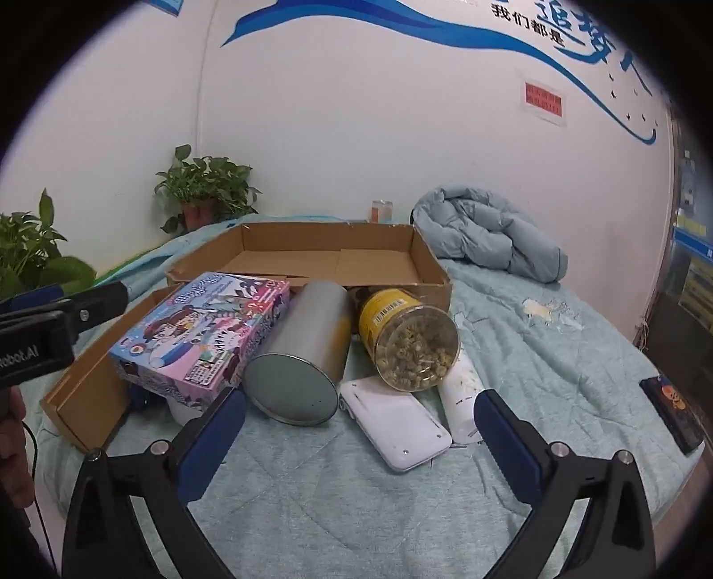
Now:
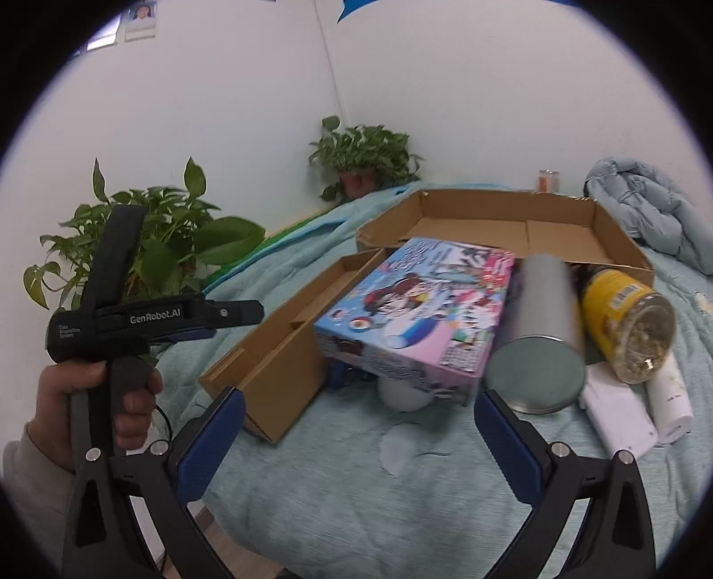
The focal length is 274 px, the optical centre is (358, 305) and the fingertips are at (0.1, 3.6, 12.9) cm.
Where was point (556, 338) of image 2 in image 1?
[294, 352]
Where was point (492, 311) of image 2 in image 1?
[241, 335]
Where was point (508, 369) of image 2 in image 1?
[257, 383]
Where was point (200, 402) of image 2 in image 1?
[46, 427]
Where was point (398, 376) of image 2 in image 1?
[164, 392]
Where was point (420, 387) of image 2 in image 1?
[180, 401]
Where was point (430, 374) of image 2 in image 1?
[180, 388]
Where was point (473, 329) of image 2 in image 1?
[219, 351]
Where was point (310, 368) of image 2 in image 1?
[114, 390]
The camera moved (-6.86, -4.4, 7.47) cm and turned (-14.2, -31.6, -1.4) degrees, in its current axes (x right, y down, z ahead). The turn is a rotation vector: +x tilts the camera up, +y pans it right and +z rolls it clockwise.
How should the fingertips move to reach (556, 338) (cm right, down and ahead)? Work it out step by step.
In image 1: (294, 352)
Lens distortion: too large to triangulate
Depth ≈ 15.2 cm
Right of the camera ≈ 13.6 cm
Down from the camera ≈ 2.2 cm
Offset = (right, down, depth) - fingertips = (13.6, 2.2, 15.2) - (0.1, 3.6, 12.9) = (13.5, -1.4, 2.3) cm
Would the fingertips close on that exact spot? no
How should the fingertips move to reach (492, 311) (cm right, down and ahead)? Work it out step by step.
In image 1: (241, 335)
Lens distortion: too large to triangulate
Depth ≈ 18.7 cm
Right of the camera ≈ 9.9 cm
Down from the camera ≈ 0.4 cm
Offset = (right, down, depth) - fingertips = (9.9, 0.4, 18.7) - (0.1, 3.6, 12.9) = (9.8, -3.2, 5.8) cm
Would the fingertips close on that exact spot? no
